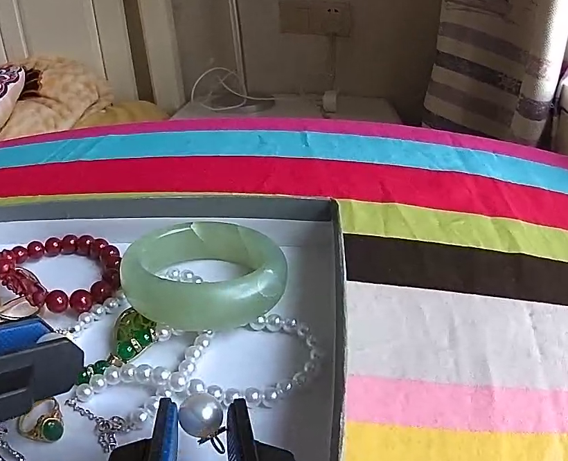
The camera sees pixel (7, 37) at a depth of ninety-seven centimetres.
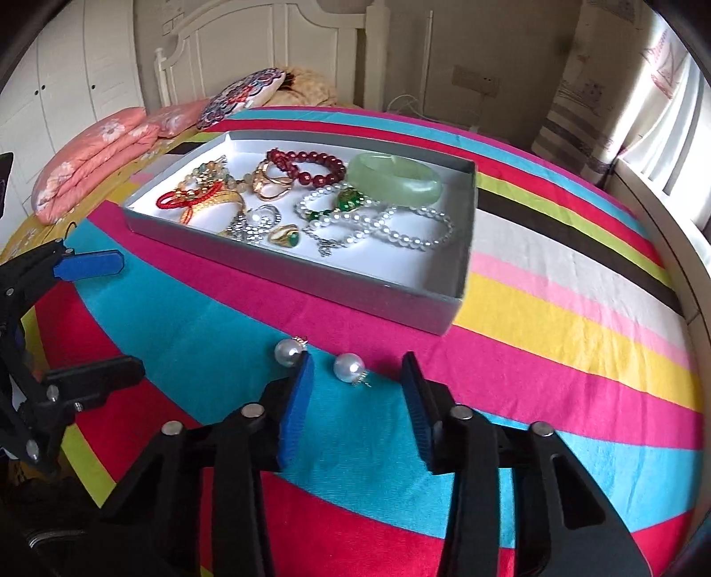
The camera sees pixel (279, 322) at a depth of fourteen centimetres.
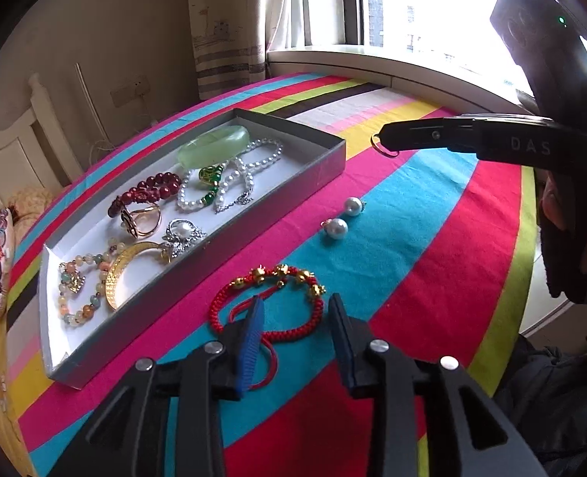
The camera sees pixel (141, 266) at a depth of fifteen centimetres.
